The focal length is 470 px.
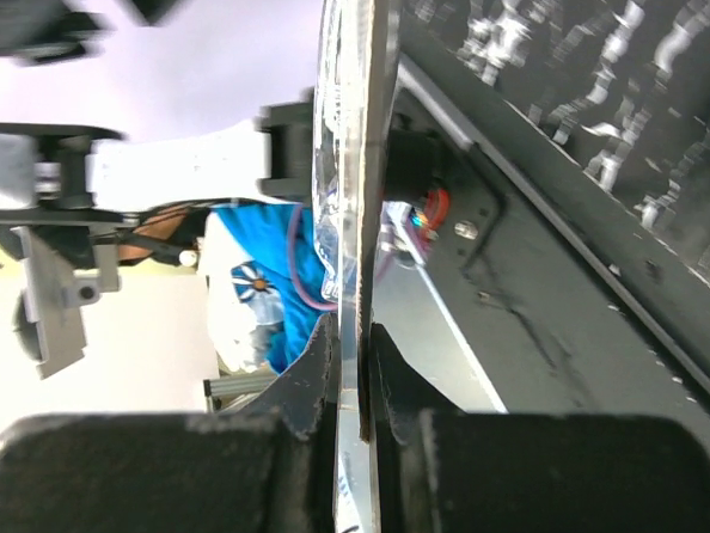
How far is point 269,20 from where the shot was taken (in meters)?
0.584

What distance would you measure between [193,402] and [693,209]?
7.305 ft

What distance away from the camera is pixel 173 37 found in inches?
22.11

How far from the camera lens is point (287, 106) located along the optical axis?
1.123 ft

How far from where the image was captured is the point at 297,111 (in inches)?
13.33

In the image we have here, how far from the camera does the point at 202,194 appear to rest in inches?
14.79

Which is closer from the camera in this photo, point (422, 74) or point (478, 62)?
point (478, 62)

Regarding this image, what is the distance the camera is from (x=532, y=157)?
325mm

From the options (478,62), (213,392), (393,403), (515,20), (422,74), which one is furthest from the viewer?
(213,392)

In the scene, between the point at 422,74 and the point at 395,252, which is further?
the point at 395,252

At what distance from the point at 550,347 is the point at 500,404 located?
0.068m

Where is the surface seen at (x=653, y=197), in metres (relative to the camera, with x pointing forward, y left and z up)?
(0.241, -0.156, 0.036)

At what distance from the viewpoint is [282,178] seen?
34.4cm

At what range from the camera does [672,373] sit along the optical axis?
0.765ft

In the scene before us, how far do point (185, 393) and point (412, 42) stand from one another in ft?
6.762

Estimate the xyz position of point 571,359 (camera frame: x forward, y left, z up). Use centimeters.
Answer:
(28.7, -13.5, -5.8)

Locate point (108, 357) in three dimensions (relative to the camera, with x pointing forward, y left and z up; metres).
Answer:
(2.125, 1.120, -0.415)

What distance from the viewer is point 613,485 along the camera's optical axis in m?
0.030

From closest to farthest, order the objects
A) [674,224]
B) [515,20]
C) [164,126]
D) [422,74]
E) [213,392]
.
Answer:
[674,224], [515,20], [422,74], [164,126], [213,392]

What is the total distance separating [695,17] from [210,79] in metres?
0.539

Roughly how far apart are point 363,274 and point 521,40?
0.295 m

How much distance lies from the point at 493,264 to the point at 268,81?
440 mm

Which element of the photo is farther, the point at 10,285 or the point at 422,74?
the point at 10,285
